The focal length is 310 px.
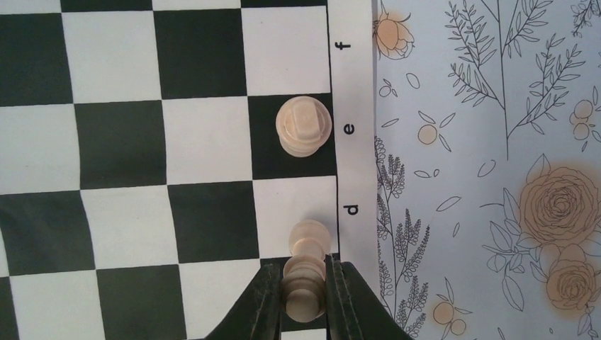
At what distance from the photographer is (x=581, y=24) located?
0.140 meters

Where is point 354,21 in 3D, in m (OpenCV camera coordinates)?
(0.023, -0.066, 0.132)

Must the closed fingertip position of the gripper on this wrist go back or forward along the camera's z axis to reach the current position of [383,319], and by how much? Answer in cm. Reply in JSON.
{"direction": "back", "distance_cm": 3.6}

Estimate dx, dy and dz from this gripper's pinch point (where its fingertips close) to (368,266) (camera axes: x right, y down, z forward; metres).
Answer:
(0.029, 0.011, 0.049)

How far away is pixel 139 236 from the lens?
0.136 m

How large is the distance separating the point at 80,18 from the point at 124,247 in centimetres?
10.0

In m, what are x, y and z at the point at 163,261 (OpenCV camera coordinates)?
(-0.063, 0.040, 0.138)

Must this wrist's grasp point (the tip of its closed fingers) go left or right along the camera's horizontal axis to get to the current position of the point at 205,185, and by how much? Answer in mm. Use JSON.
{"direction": "left", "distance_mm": 45}

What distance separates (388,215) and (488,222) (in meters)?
0.050

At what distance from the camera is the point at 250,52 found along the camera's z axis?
0.132 m

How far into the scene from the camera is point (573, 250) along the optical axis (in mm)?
151

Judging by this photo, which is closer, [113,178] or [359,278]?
[359,278]

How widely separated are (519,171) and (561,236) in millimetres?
41

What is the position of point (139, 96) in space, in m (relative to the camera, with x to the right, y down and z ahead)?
(-0.070, -0.033, 0.130)

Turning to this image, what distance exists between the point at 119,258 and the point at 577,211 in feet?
0.723

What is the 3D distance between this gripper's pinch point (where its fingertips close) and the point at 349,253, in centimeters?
5.2

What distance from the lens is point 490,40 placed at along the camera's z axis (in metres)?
0.139

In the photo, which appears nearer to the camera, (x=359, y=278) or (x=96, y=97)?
(x=359, y=278)

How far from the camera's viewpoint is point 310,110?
0.080 m

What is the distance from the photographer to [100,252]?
0.136m

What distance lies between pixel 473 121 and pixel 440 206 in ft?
0.140

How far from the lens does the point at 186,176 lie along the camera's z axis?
0.441ft

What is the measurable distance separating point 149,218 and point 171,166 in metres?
0.026

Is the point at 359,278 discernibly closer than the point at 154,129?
Yes

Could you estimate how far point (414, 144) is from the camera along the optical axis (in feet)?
0.462
